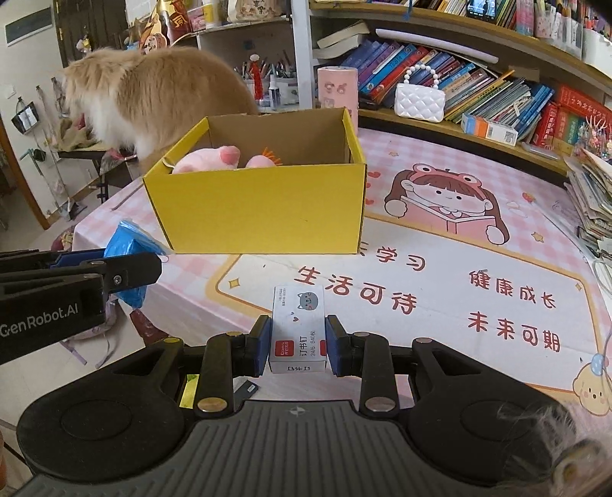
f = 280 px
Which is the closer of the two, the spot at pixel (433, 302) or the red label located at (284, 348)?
red label located at (284, 348)
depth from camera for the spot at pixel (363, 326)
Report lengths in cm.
26.5
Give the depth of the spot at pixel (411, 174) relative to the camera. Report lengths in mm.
475
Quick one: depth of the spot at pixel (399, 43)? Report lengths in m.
0.539
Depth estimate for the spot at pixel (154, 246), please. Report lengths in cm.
15.8
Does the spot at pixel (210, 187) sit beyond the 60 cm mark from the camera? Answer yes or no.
No.
